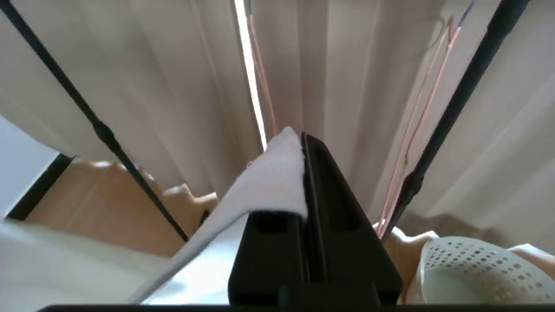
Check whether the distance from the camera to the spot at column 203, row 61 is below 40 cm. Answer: No.
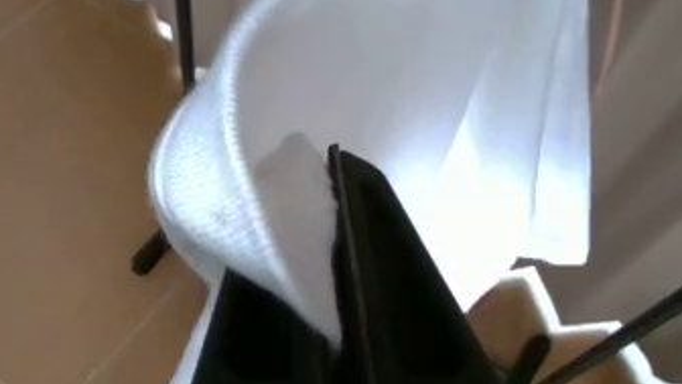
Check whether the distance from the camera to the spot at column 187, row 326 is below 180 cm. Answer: Yes.
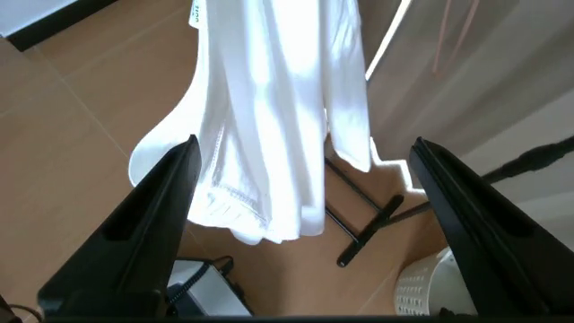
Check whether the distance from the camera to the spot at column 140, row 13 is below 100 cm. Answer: No.
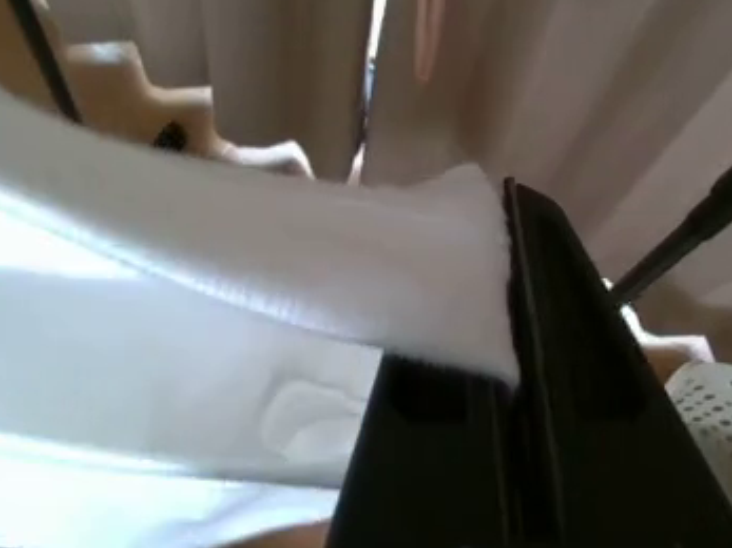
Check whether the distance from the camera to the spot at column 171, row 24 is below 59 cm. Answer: No.
